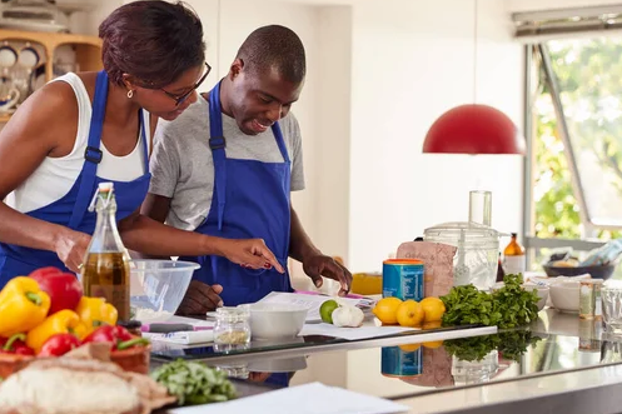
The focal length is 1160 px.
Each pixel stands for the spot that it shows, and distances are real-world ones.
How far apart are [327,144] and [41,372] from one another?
6.78 m

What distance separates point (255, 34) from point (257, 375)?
1348 mm

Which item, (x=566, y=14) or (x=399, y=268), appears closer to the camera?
(x=399, y=268)

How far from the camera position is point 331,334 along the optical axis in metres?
2.69

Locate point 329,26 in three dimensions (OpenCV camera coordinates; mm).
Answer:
(136, -1305, 8405)

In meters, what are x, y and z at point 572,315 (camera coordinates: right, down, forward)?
(0.74, 0.31, 3.29)

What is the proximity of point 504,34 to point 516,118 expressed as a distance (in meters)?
0.72

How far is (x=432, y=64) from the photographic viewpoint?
8895 mm

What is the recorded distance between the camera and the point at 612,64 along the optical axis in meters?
9.25

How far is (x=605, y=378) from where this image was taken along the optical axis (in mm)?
2323

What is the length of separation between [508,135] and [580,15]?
11.8ft

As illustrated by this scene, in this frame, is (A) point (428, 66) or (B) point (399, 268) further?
(A) point (428, 66)

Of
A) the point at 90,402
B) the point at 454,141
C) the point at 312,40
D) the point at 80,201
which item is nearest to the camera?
the point at 90,402

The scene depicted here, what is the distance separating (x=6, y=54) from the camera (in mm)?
6968

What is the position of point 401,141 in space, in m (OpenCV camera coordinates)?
(0.67, -0.49, 8.68)

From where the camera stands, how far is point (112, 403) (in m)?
1.75

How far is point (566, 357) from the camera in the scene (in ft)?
8.34

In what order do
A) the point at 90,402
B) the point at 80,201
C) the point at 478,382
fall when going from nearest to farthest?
the point at 90,402
the point at 478,382
the point at 80,201

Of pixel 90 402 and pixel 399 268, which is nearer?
pixel 90 402

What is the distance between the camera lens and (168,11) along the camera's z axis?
2.74 m

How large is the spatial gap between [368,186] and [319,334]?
5843 millimetres

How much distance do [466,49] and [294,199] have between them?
1.93m

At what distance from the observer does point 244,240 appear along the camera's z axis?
298 cm
